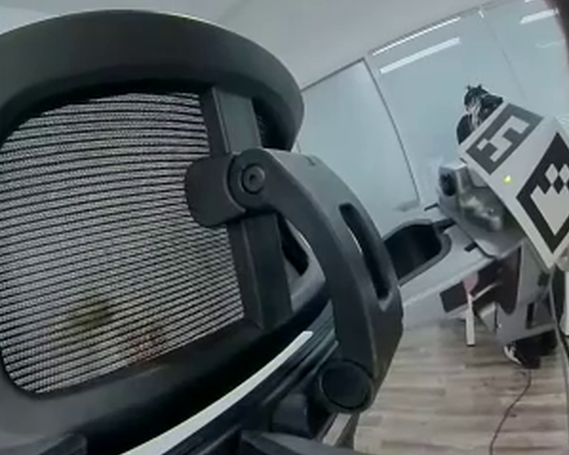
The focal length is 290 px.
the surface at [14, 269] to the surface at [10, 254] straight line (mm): 6
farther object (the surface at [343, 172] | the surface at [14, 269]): surface at [343, 172]
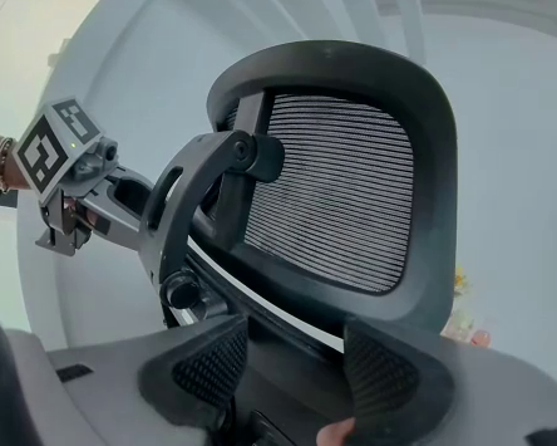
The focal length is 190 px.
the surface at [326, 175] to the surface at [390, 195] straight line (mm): 40
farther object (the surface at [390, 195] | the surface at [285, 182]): surface at [285, 182]
